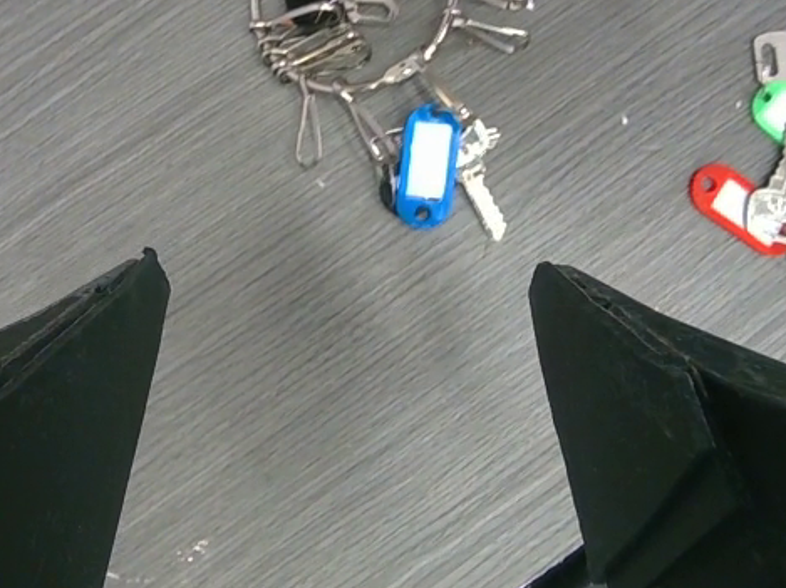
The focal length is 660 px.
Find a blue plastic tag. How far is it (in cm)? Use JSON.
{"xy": [429, 134], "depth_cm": 25.2}
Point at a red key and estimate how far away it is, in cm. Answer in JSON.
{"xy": [721, 190], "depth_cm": 26.4}
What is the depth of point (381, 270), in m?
0.259
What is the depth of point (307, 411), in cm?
25.2
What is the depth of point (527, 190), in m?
0.264
